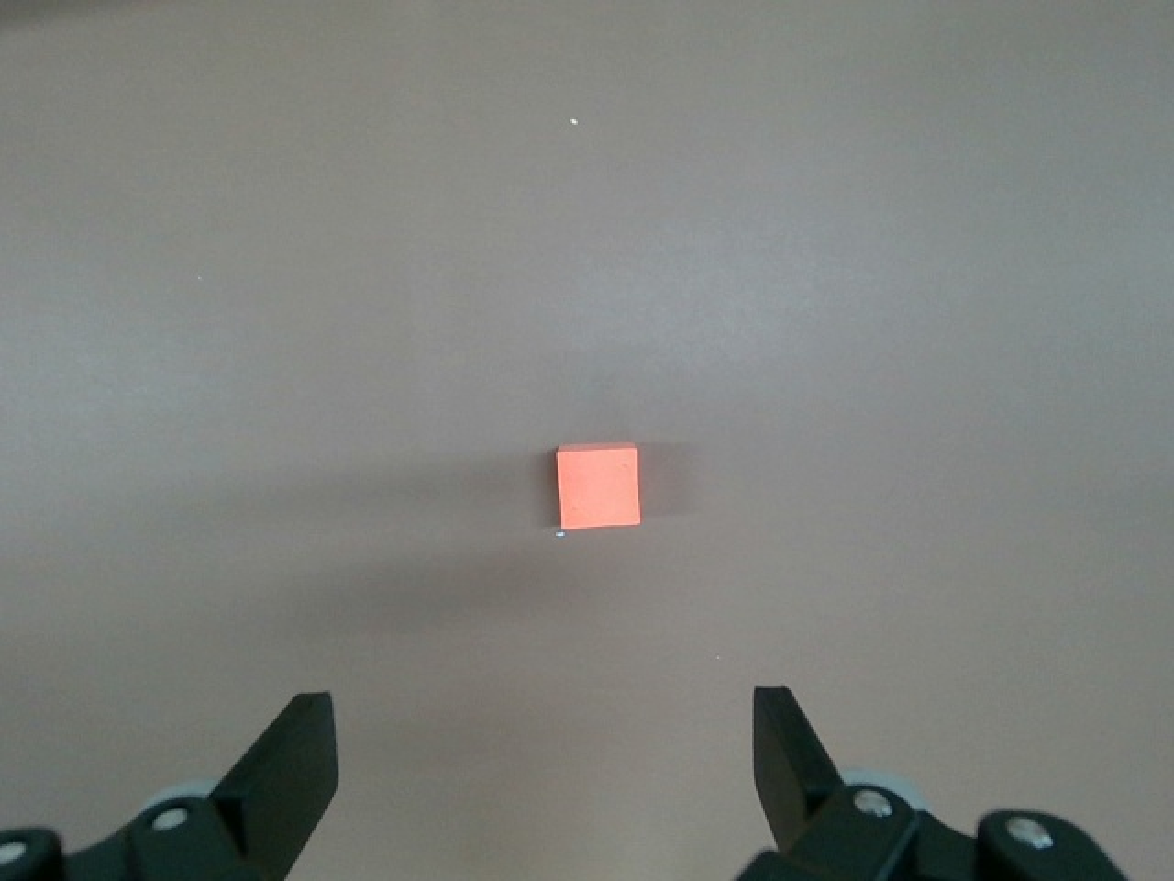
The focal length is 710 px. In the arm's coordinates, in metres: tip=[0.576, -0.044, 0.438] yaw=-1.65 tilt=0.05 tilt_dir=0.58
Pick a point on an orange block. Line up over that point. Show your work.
Orange block: at (600, 485)
Spot straight below the gripper: (588, 481)
Offset right in the picture ≈ 0.010 m
Offset up in the picture ≈ -0.002 m
Picture right, in the arm's axes = (cos(yaw), sin(yaw)) = (cos(-1.65), sin(-1.65)) = (-0.079, -0.997)
Picture up, in the arm's axes = (-sin(yaw), cos(yaw)) = (0.997, -0.079)
Move = offset right * picture right + offset up * picture up = 0.010 * (-0.079, -0.997) + (-0.002) * (0.997, -0.079) = (-0.003, -0.010) m
Goal = tip + move = (0.576, -0.044) + (-0.003, -0.010) = (0.573, -0.054) m
Length of the move = sqrt((-0.003)^2 + (-0.010)^2) = 0.010 m
Lined up before moving (within 0.02 m)? 0.010 < 0.02, so yes
